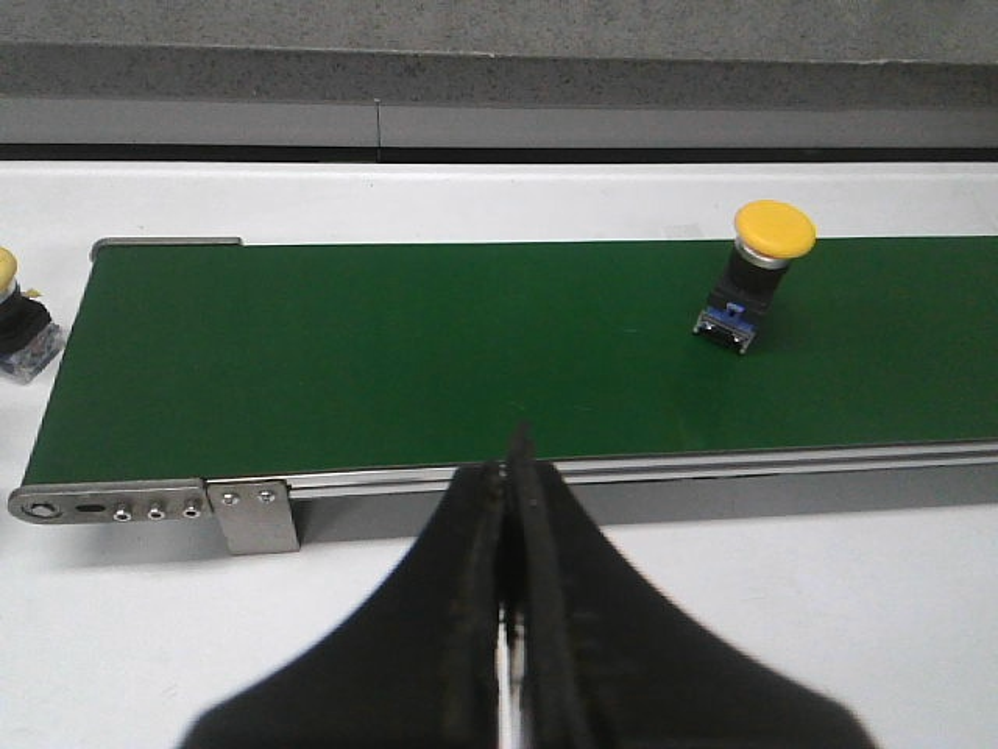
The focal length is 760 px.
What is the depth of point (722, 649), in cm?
6.6
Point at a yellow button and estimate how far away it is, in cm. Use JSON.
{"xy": [777, 230], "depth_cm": 37.1}
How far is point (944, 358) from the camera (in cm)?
42.3
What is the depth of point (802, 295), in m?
0.45
